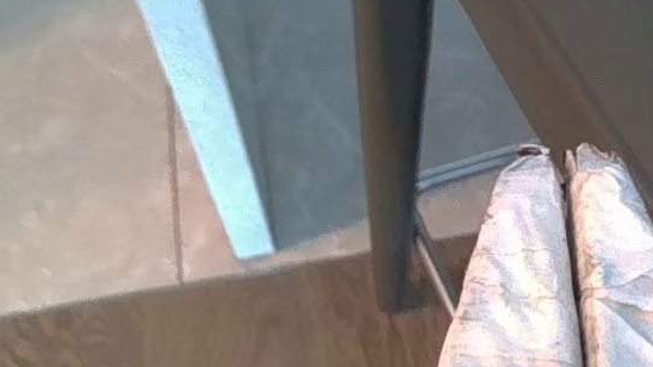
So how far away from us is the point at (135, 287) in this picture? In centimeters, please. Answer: 88.1 cm
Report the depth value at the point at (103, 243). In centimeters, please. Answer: 91.5 cm
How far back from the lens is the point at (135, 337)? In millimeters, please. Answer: 849 mm
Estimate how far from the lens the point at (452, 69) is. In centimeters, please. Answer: 103.8 cm
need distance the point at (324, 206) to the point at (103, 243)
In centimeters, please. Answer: 24.3 cm
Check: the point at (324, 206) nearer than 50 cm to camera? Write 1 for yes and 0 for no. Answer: 0
